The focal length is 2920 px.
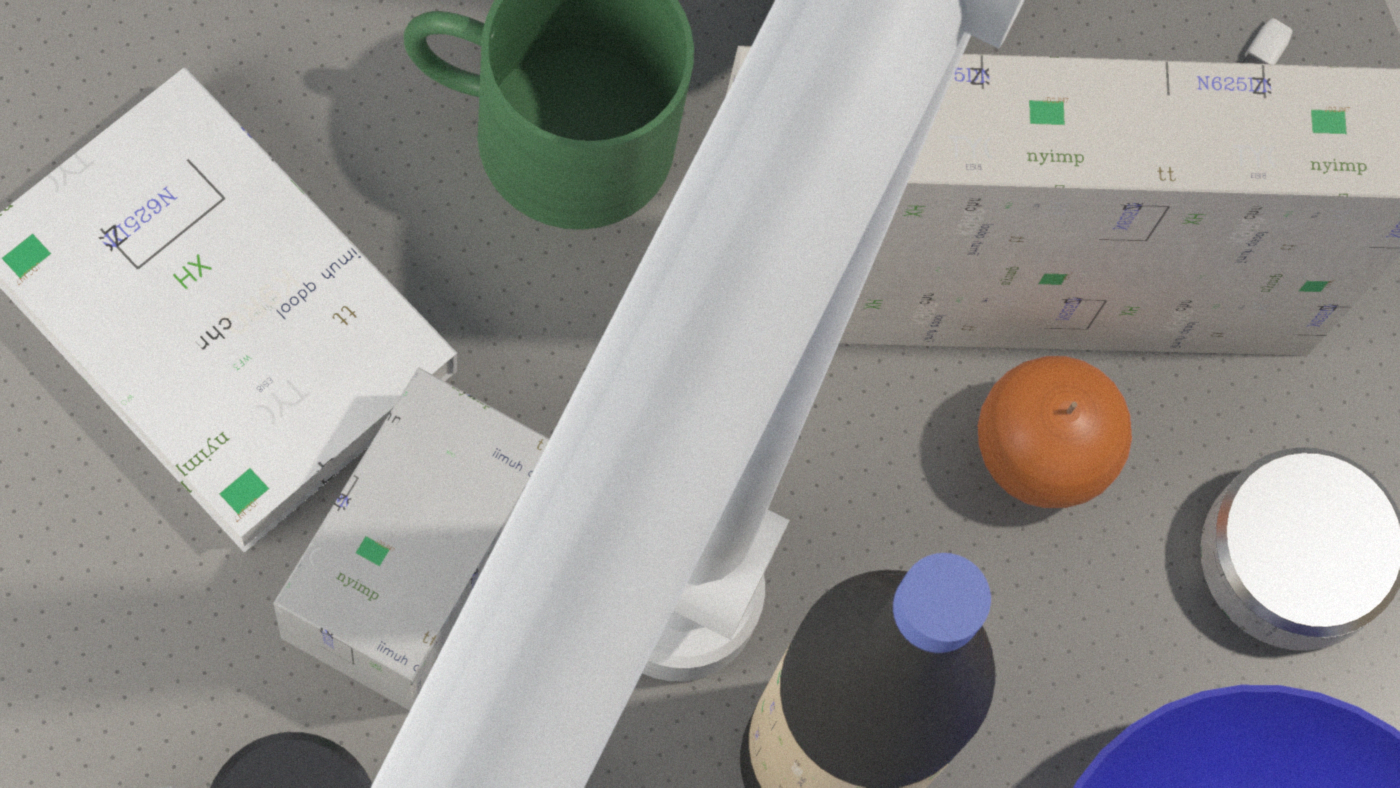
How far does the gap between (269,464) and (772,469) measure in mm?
301

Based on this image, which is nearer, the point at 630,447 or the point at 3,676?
the point at 630,447

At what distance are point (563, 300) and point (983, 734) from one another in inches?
10.48

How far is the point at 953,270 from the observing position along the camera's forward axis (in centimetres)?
121.6

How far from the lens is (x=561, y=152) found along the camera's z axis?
4.035 ft

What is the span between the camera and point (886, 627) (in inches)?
39.25

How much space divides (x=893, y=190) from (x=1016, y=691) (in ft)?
1.687

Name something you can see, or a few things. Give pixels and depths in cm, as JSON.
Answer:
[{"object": "bottle", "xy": [877, 682], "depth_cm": 102.8}, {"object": "mug", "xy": [573, 96], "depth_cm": 132.9}]

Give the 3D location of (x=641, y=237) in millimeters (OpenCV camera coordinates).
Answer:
(-26, -70, 1316)

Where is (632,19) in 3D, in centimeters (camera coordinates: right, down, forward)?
(-3.0, -16.6, 129.2)

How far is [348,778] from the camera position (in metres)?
1.109

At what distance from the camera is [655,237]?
2.151ft

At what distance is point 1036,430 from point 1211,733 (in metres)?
0.148

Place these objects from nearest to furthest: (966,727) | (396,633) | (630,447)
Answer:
(630,447)
(966,727)
(396,633)

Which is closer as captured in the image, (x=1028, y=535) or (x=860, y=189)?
(x=860, y=189)

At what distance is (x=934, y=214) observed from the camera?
1.154 metres

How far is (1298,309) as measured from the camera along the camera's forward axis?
1265mm

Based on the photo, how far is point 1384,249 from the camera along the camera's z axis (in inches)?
46.99
